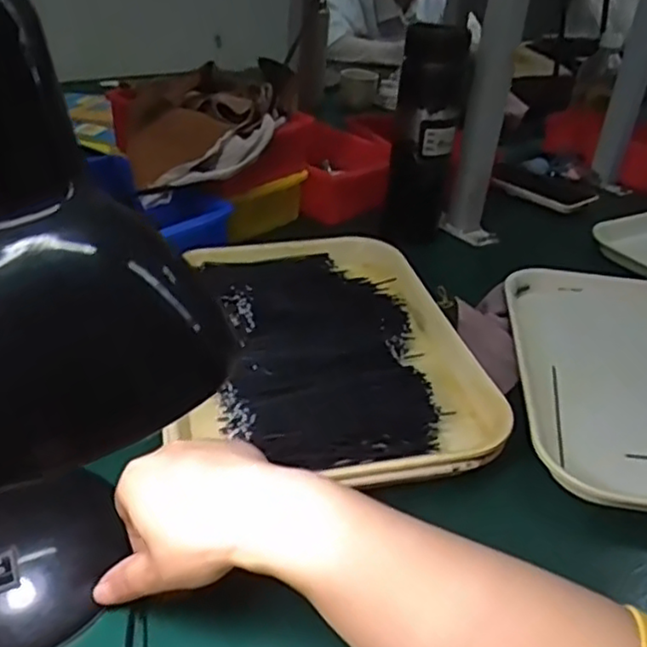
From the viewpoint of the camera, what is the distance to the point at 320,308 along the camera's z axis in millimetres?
559

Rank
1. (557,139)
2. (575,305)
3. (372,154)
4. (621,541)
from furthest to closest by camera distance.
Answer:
(557,139)
(372,154)
(575,305)
(621,541)

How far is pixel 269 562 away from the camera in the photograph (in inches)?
11.20

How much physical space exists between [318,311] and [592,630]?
0.338 m

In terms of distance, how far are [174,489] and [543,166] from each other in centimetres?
86.5

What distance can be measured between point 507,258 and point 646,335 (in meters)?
0.321

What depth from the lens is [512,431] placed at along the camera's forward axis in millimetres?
451

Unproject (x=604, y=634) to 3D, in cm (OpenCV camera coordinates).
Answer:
(10.7, 11.8, 26.0)

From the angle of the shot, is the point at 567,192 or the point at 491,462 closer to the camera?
the point at 491,462

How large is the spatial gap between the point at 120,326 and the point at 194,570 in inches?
5.71

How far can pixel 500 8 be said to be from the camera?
0.668 metres

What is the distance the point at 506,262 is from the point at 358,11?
3.164 feet

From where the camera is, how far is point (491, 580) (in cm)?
27.6

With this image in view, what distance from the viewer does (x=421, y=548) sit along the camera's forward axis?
0.932ft

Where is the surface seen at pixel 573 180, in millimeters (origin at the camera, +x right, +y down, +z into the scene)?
(359, -206, 985)

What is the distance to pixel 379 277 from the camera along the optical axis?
63.4 cm

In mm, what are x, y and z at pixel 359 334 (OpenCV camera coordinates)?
(28, 8, 528)

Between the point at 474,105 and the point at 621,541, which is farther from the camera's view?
the point at 474,105

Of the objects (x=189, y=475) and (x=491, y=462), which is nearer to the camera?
(x=189, y=475)

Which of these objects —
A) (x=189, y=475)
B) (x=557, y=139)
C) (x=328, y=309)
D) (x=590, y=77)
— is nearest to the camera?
(x=189, y=475)

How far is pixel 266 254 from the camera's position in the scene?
2.167ft

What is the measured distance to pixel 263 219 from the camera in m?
0.755

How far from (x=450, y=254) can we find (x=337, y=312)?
0.936 feet
